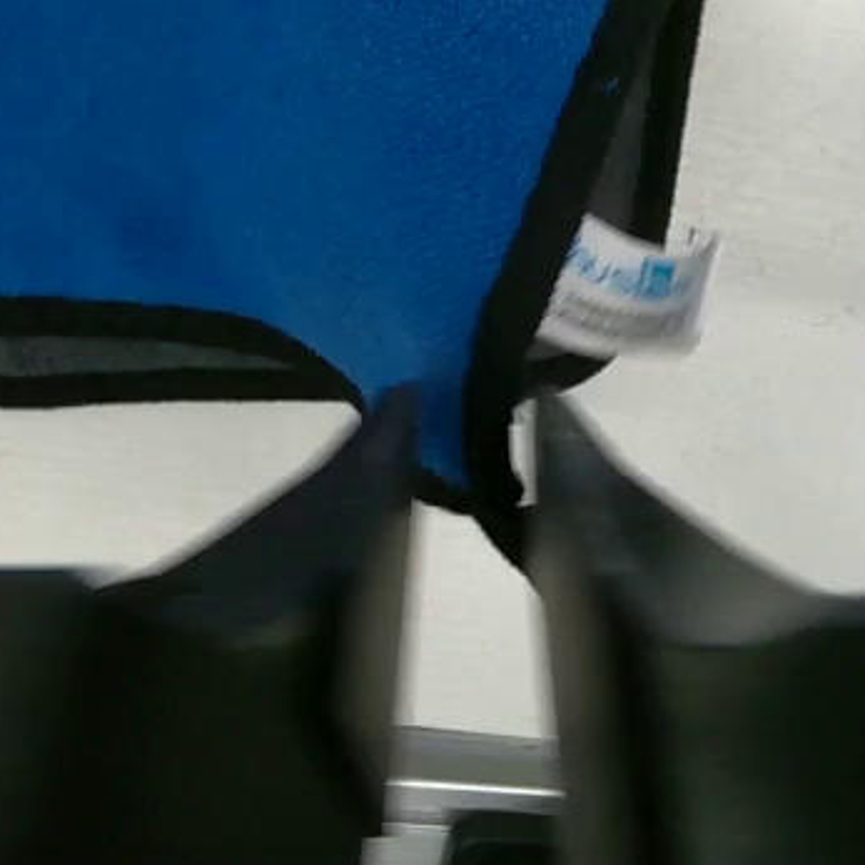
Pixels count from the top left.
A crop window starts centred on the image; to move it farther from the blue towel seen at column 130, row 46, should it slide right or left?
Right.

With pixel columns counted from the left edge, is the centre column minus the blue towel seen at column 130, row 46's column positive or negative?
Positive.

